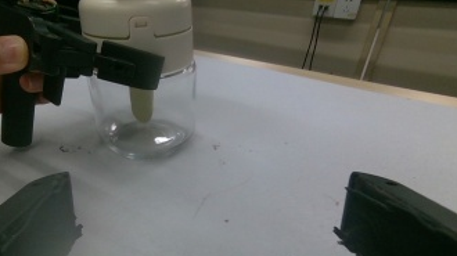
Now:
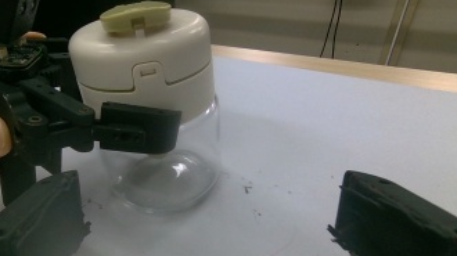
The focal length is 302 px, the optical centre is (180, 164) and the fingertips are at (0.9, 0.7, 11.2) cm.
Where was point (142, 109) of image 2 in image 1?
[134, 49]
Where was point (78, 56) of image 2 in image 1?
[86, 7]
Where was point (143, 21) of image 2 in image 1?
out of view
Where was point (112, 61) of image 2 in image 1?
[114, 13]
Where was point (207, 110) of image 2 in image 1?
[184, 69]
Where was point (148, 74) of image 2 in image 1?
[141, 25]
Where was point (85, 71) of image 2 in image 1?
[90, 21]
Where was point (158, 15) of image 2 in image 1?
out of view
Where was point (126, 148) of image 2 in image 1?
[118, 79]
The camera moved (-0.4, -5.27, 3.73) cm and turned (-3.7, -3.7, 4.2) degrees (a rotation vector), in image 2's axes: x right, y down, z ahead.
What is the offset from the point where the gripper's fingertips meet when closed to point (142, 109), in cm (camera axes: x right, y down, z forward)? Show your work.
In image 1: (134, 49)
Lens distortion: small
Corrected for the turn = (134, 49) rotated by (3.7, 3.7, -4.2) degrees = (144, 30)
Parallax in y = 30 - 109 = -79 px
Pixels from centre = 30 - 164 = -134 px
Depth = (focal length * move down - pixels from centre * move ahead) / parallax = (302 * (-5.27) - (-134) * 3.73) / (-79) = (-1591.54 - (-499.82)) / (-79) = -1091.72 / (-79) = 13.8 cm
Right of the camera = (x - centre x) * depth / focal length = (142 - 180) * 13.8 / 302 = -1.7 cm
Down from the camera = (y - centre y) * depth / focal length = (109 - 164) * 13.8 / 302 = -2.5 cm
Offset = (right, down, depth) - fingertips = (-1.7, -2.5, 13.8) - (0.9, 0.7, 11.2) = (-2.6, -3.2, 2.6) cm
If I closed now, would that point be between the fingertips? no
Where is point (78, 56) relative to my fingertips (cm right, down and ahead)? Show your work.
In image 1: (86, 7)
Lens distortion: small
Corrected for the turn = (86, 7) rotated by (3.7, 3.7, -4.2) degrees = (92, -8)
Parallax in y = -8 - 56 = -64 px
Pixels from centre = -8 - 164 = -172 px
Depth = (focal length * move down - pixels from centre * move ahead) / parallax = (302 * (-5.27) - (-172) * 3.73) / (-64) = (-1591.54 - (-641.56)) / (-64) = -949.98 / (-64) = 14.8 cm
Right of the camera = (x - centre x) * depth / focal length = (78 - 180) * 14.8 / 302 = -5.0 cm
Down from the camera = (y - centre y) * depth / focal length = (56 - 164) * 14.8 / 302 = -5.3 cm
Offset = (right, down, depth) - fingertips = (-5.0, -5.3, 14.8) - (0.9, 0.7, 11.2) = (-5.9, -6.0, 3.6) cm
If I closed now, would that point be between the fingertips? no
